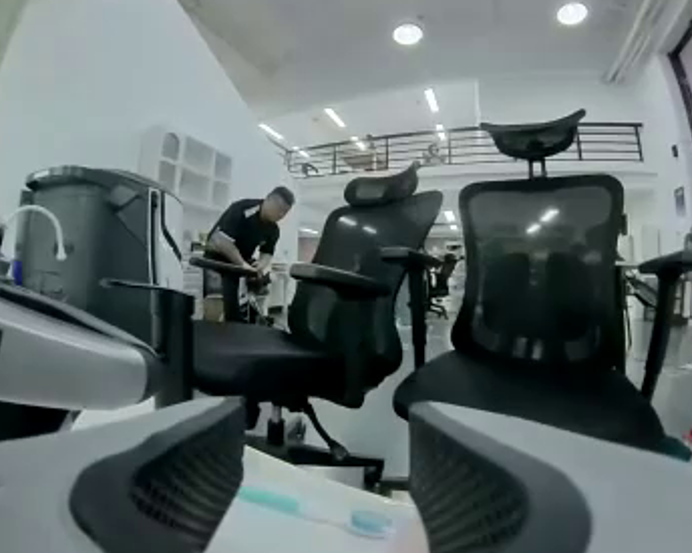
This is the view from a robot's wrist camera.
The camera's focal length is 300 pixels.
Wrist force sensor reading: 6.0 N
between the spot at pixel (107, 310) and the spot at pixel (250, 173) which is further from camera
spot at pixel (250, 173)

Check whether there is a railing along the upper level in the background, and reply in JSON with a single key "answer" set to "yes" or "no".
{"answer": "yes"}

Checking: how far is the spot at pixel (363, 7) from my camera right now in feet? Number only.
14.1

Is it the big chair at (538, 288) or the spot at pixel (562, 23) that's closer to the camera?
big chair at (538, 288)

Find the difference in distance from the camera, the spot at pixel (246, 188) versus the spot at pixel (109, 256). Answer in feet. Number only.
8.2

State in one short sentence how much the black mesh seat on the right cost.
I can't tell its price from the photo.

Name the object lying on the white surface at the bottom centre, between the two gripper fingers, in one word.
Toothbrush

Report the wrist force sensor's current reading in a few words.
It reads 6.0 N.

